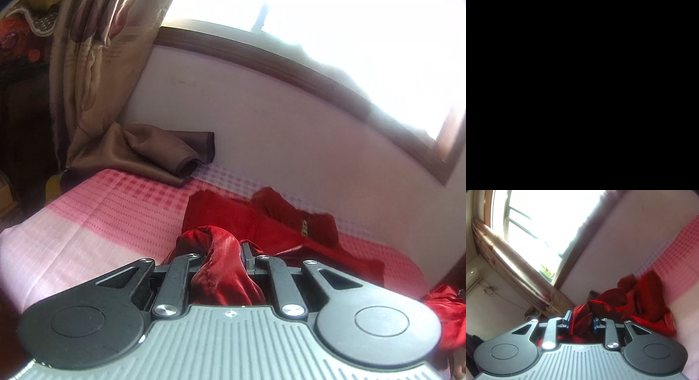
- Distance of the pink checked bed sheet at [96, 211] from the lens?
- Approximately 0.363 m
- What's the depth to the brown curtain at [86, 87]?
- Approximately 0.455 m
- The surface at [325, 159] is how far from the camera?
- Approximately 0.580 m
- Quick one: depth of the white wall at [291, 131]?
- Approximately 0.566 m
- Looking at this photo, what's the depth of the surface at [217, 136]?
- Approximately 0.628 m
